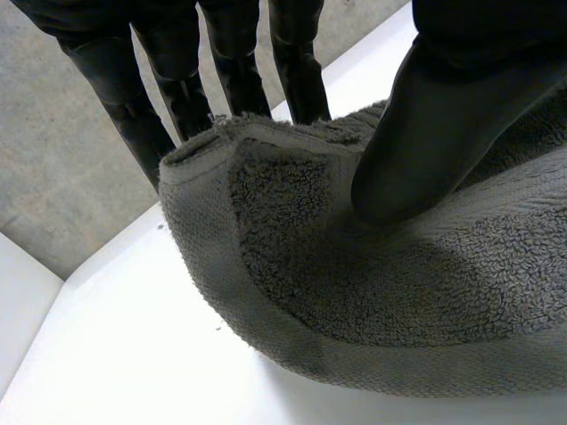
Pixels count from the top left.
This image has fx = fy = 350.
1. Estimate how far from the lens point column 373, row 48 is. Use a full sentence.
The depth of point column 373, row 48 is 608 mm.
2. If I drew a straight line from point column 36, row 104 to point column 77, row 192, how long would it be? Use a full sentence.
distance from point column 36, row 104 to point column 77, row 192 is roughly 158 mm
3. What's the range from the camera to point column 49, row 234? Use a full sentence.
Point column 49, row 234 is at a depth of 641 mm.
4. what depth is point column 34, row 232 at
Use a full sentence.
The distance from the camera to point column 34, row 232 is 632 mm.
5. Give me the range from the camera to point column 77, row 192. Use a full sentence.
Relative to the camera, point column 77, row 192 sits at a depth of 637 mm.
